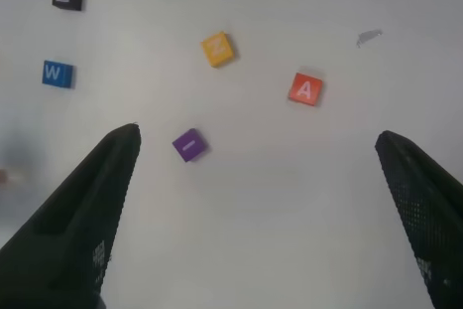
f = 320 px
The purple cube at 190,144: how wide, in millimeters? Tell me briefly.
Best guess: 32 mm.
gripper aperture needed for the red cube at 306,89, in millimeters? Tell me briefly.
About 29 mm.
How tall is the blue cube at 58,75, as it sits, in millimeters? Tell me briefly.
Its top is 16 mm up.
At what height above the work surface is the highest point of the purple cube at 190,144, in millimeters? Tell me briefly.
Its top is 16 mm up.
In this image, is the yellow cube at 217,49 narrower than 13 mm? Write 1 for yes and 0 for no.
0
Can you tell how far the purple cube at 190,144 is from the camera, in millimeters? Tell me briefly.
381 mm, roughly.
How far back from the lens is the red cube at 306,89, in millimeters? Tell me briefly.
It's 354 mm away.
